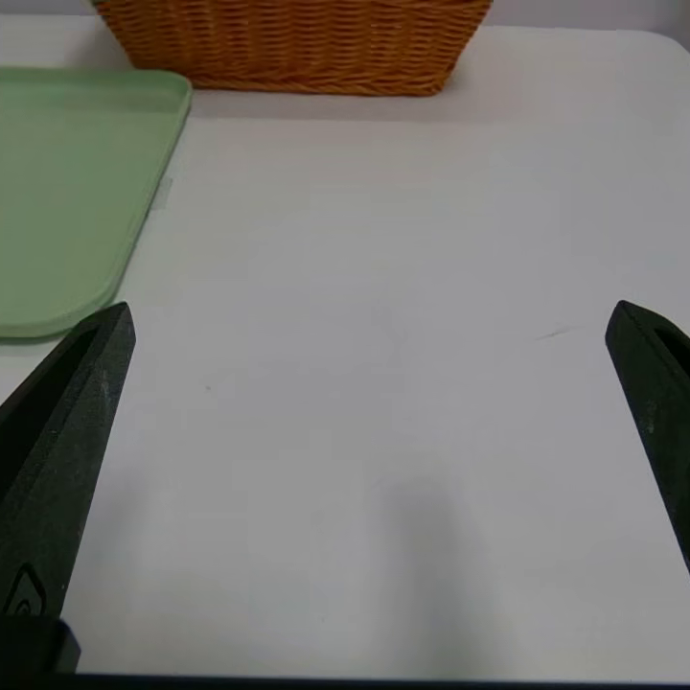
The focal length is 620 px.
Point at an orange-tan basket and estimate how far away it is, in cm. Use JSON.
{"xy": [311, 46], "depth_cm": 41.6}
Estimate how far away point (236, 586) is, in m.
0.193
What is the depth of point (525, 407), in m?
0.244
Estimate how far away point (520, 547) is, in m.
0.202
